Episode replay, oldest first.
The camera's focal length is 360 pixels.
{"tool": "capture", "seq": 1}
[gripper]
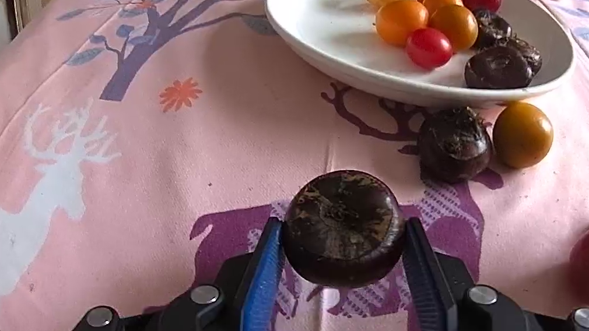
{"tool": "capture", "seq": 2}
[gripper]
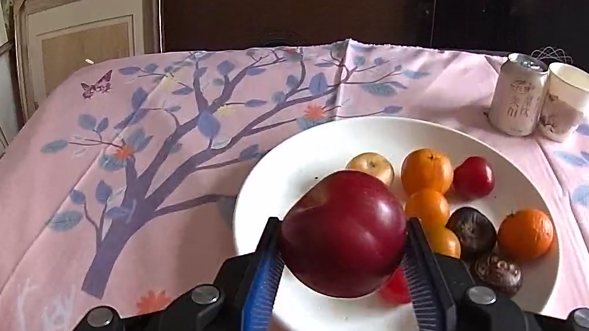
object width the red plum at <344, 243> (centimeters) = 4.0
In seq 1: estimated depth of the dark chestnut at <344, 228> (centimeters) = 11.1
